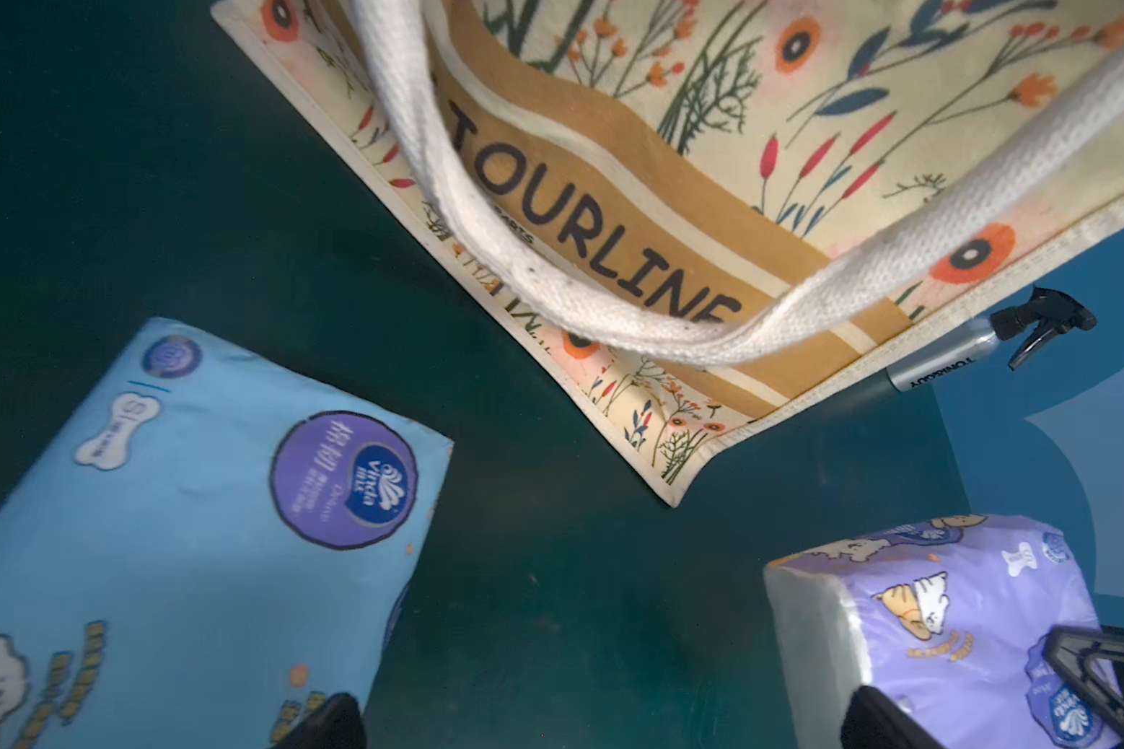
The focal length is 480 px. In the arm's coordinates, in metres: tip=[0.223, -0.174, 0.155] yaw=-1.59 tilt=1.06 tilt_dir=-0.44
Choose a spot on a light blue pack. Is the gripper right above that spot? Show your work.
Light blue pack: pixel (167, 553)
Going straight down, the gripper lands at: (403, 666)
Offset right in the image ≈ -0.081 m
Offset up in the image ≈ 0.026 m
Image right, in the arm's axes = (cos(yaw), sin(yaw)) = (cos(-1.59), sin(-1.59)) = (-0.019, -1.000)
Image up, in the arm's axes = (-sin(yaw), cos(yaw)) = (1.000, -0.019)
Move = offset right × image right + offset up × image up = -0.081 × (-0.019, -1.000) + 0.026 × (1.000, -0.019) = (0.028, 0.081) m
Goal = tip + move = (0.223, -0.174) + (0.028, 0.081) = (0.251, -0.093) m
Length of the move = √(0.028² + 0.081²) = 0.086 m
Lined up (within 0.02 m)? 0.086 ≥ 0.02, so no
